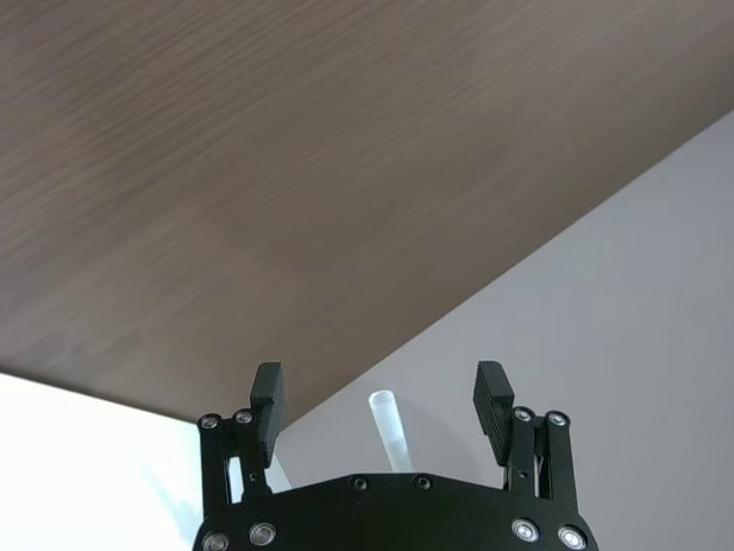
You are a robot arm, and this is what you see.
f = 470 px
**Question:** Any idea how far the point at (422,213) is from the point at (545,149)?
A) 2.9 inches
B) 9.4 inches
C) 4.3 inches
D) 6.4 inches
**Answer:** D

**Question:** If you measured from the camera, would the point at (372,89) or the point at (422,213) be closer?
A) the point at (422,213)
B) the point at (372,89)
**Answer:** B

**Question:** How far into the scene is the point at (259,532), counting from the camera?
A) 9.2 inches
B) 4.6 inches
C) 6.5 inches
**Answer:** B

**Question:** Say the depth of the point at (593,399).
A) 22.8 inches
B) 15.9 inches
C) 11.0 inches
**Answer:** A

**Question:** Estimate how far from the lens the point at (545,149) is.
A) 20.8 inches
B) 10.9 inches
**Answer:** A

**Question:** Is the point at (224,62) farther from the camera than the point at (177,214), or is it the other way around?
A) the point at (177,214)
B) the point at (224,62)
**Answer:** A

